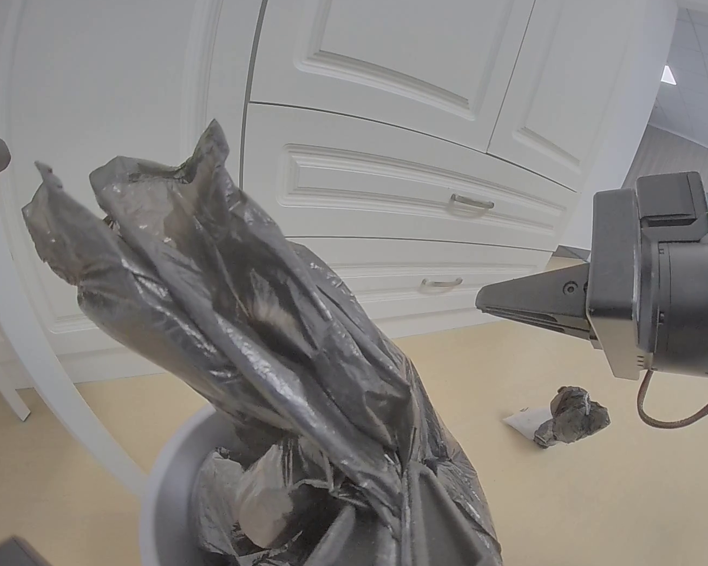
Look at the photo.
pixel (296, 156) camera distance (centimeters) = 37
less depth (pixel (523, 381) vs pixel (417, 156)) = pixel (417, 156)
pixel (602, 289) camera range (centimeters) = 7
